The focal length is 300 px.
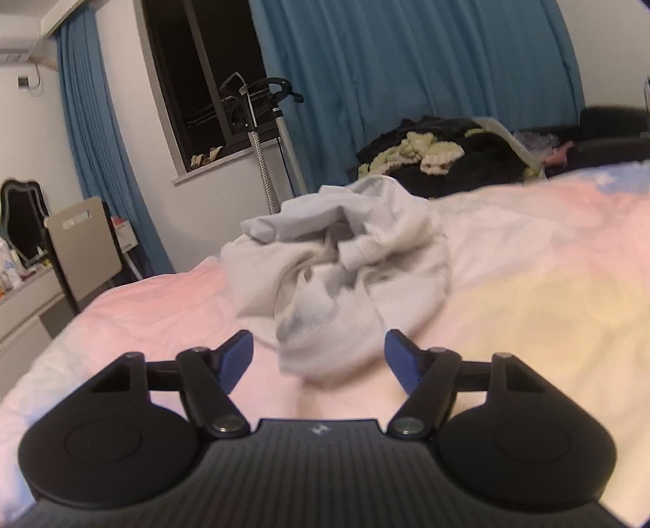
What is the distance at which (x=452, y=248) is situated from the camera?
13.68 inches

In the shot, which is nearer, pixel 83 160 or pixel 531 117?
pixel 531 117

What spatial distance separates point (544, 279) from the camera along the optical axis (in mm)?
234

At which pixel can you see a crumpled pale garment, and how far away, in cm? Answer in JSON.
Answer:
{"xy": [342, 277], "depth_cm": 24.4}

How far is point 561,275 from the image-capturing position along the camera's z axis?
0.23 m

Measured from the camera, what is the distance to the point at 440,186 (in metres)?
0.94

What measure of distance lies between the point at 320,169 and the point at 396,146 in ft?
1.20

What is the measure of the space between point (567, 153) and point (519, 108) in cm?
68.5

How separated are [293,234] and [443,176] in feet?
2.69

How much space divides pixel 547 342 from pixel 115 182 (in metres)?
1.98

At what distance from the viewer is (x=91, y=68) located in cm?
117.1

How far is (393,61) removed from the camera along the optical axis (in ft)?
3.84

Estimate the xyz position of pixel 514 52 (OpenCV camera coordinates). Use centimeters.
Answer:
(95.9, -106.0, 103.0)

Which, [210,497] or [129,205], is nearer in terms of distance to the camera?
[210,497]

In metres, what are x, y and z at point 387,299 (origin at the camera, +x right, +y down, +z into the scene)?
(0.050, 0.029, 0.241)

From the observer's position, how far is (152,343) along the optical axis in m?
0.32

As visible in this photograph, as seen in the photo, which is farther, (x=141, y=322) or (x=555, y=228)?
(x=141, y=322)

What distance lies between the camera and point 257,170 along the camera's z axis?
1.49 m
